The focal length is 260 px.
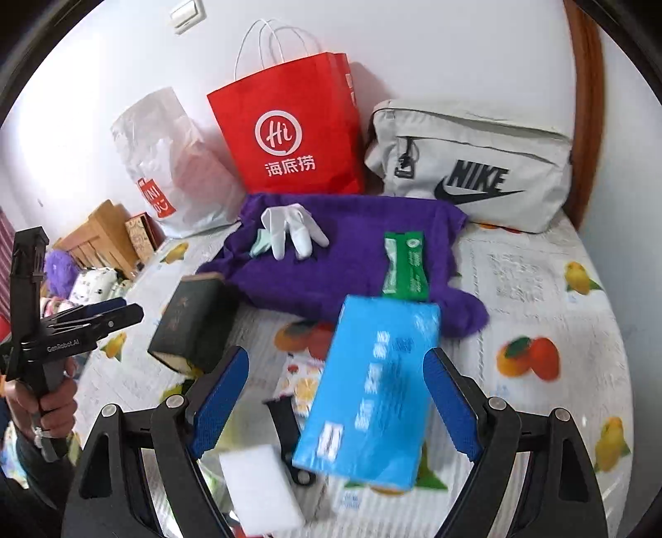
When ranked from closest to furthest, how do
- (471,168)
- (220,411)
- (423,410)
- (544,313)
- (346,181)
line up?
(220,411)
(423,410)
(544,313)
(471,168)
(346,181)

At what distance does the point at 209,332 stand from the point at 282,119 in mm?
336

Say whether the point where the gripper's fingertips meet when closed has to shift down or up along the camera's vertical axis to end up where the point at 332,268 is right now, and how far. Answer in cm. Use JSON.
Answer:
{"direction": "up", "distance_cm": 5.4}

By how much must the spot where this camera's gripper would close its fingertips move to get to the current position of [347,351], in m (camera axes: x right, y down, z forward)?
(0.008, 0.020, 0.070)

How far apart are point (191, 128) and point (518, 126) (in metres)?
0.56

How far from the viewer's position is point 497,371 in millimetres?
205

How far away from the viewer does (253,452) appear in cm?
16.9

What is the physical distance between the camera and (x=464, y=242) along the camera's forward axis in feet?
1.09

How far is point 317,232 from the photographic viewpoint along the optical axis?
0.37m

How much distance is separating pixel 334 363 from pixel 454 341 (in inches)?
5.18

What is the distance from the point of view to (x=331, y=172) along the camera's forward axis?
40.8 cm

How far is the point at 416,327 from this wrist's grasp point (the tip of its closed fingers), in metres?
0.09

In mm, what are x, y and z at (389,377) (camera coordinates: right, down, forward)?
(39, 70, 175)

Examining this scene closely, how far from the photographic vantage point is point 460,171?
308 millimetres

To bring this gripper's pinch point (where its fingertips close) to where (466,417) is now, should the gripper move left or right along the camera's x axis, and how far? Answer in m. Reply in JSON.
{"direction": "right", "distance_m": 0.043}

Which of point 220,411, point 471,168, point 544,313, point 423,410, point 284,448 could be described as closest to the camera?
point 220,411

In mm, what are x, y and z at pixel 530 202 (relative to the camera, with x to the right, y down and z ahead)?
(292, -118, 288)

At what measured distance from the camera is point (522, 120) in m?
0.25

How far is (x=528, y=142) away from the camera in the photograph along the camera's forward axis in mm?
255

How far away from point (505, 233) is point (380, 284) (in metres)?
0.23

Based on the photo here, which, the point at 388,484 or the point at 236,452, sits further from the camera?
the point at 236,452

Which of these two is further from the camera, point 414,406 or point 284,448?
point 284,448

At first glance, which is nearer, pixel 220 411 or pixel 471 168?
pixel 220 411

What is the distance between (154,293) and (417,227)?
490 millimetres

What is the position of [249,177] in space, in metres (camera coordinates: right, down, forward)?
(-0.169, -0.203, 0.449)

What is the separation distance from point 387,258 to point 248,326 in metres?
0.20

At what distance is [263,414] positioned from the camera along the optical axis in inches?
9.04
